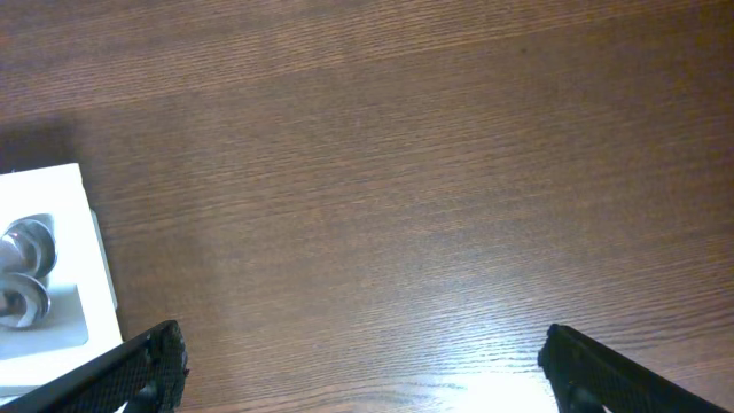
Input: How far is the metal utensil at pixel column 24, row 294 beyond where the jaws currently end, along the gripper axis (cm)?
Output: Around 12.7 cm to go.
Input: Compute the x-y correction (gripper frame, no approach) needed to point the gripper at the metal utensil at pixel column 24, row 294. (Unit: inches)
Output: You'd move 9.0 in left and 3.4 in down.
